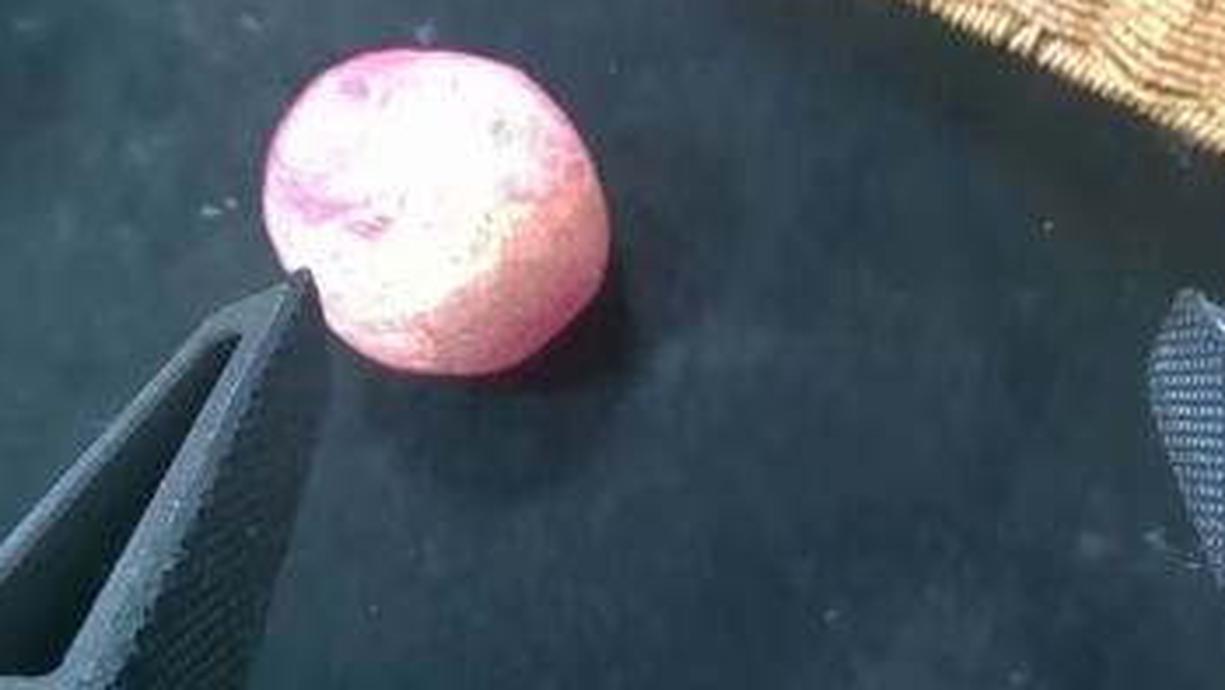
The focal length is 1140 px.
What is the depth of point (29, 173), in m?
0.32
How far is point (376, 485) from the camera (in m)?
0.27
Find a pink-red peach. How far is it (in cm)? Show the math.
Pixel: (432, 211)
Edge pixels: (311, 84), (558, 331)
Size in pixels = sqrt((558 - 311)^2 + (331 - 84)^2) = 349 px
True size ≈ 7.2 cm
Depth = focal length * true size / size in pixels = 1140 * 7.2 / 349 = 23.5 cm
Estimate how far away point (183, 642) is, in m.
0.09
